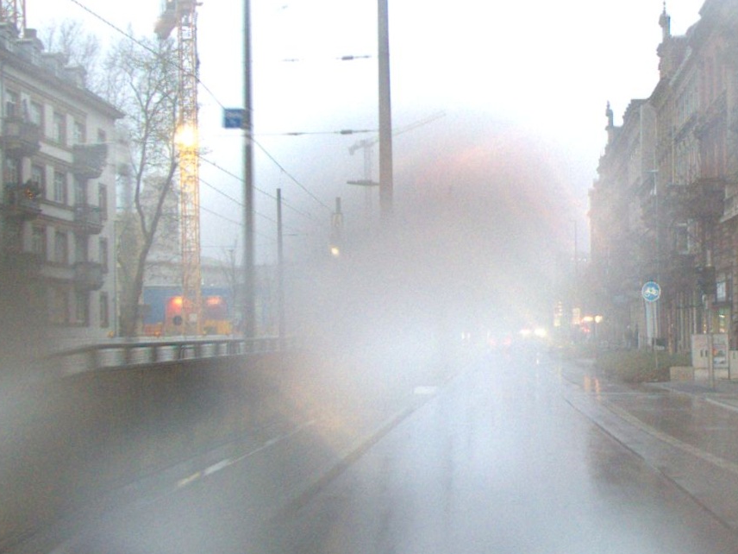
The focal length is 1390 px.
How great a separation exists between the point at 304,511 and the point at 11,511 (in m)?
5.14

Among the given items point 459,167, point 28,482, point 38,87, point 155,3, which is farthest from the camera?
point 38,87

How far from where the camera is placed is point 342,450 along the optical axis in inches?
660

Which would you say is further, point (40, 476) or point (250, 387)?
point (250, 387)

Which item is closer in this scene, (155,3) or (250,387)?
(250,387)

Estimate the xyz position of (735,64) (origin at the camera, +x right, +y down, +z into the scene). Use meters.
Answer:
(17.07, -9.50, 63.77)

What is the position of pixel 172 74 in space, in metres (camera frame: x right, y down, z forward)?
(-1.96, -1.95, 14.53)

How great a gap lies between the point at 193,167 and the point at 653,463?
109 feet

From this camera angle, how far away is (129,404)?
905 cm

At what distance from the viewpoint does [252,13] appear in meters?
14.5

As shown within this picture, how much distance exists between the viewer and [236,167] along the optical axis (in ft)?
48.0

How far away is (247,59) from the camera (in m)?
14.6

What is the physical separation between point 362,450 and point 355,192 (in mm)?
16748

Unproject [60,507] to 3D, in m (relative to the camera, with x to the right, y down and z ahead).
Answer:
(-1.61, 1.16, 7.54)

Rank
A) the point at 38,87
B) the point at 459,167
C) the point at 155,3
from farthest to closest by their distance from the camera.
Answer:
1. the point at 38,87
2. the point at 459,167
3. the point at 155,3

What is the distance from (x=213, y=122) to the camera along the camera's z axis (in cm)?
1457

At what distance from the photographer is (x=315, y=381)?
57.9 ft

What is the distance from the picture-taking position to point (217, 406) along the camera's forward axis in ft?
37.9

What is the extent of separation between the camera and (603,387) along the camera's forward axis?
45461 millimetres

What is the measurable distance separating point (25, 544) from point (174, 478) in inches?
106

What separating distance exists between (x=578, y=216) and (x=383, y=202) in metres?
14.4

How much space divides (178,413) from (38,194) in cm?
6590

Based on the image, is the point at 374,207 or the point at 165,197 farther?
the point at 374,207
